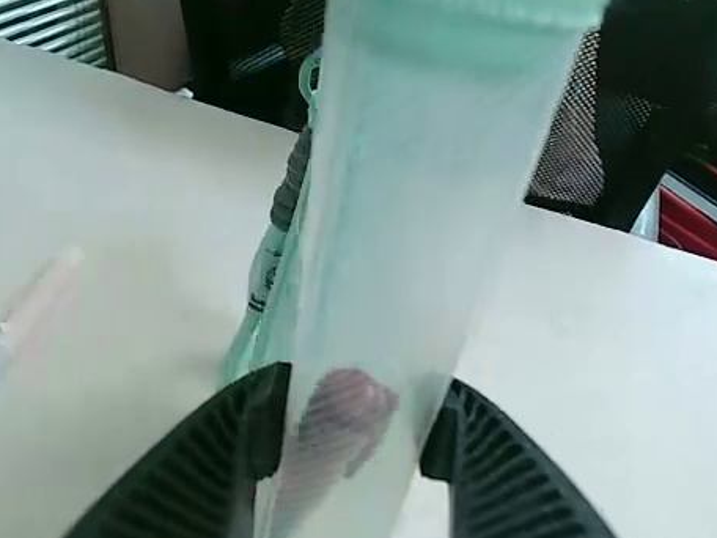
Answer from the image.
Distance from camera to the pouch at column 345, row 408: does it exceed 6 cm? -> yes
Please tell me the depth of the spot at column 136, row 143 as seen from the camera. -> about 40.7 cm
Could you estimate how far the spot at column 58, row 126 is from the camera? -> about 40.7 cm
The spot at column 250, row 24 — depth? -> about 66.4 cm
